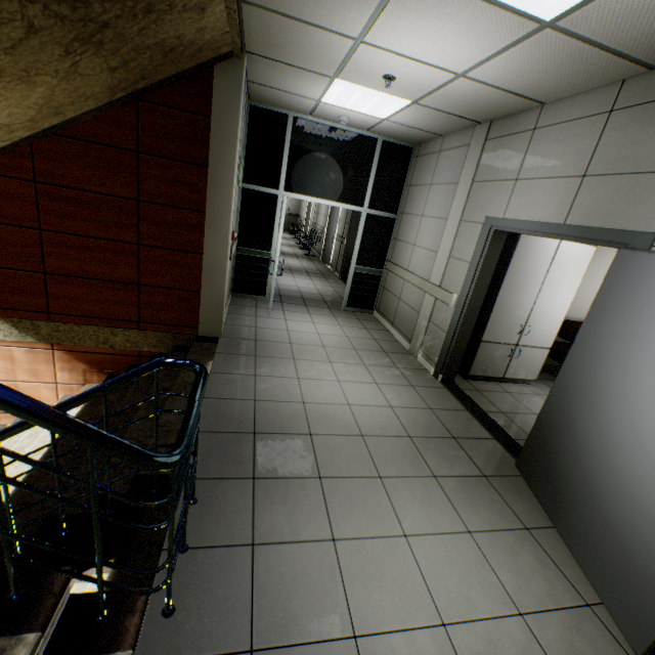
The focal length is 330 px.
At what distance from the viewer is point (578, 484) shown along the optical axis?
7.63ft

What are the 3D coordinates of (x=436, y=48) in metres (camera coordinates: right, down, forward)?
(0.89, -2.27, 2.66)

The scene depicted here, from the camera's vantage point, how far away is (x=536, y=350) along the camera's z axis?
15.6 feet

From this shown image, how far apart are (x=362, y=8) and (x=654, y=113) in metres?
2.23

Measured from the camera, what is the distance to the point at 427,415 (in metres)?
3.66

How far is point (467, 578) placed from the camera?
6.56 feet

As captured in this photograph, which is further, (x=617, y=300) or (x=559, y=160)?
(x=559, y=160)

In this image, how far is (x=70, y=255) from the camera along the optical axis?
3.84m

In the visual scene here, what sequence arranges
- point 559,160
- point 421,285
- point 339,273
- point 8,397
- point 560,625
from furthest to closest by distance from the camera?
point 339,273 → point 421,285 → point 559,160 → point 560,625 → point 8,397

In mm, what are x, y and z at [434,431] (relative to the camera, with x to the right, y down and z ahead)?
(1108, 1076, 3393)

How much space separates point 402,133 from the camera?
5387mm

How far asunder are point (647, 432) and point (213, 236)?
4.27 metres

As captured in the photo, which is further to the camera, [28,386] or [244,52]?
[28,386]

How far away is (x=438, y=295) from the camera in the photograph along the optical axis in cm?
469

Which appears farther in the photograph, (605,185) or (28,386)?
(28,386)

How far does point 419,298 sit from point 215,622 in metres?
4.64

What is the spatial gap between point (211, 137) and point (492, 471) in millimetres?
4473

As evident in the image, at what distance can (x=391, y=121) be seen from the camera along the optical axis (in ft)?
15.9

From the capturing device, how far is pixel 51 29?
198 centimetres

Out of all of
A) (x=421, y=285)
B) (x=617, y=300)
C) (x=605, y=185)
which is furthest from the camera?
(x=421, y=285)

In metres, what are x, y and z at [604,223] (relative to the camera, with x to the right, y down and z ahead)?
(2.22, -0.83, 2.62)

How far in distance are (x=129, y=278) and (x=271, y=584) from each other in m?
3.72

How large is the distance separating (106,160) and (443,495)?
15.4 ft
